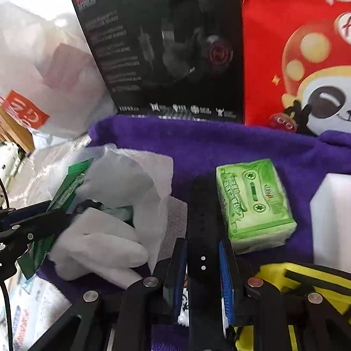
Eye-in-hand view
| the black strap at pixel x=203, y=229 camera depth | 5 inches. |
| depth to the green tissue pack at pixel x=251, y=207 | 6 inches. |
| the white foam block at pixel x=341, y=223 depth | 4 inches. |
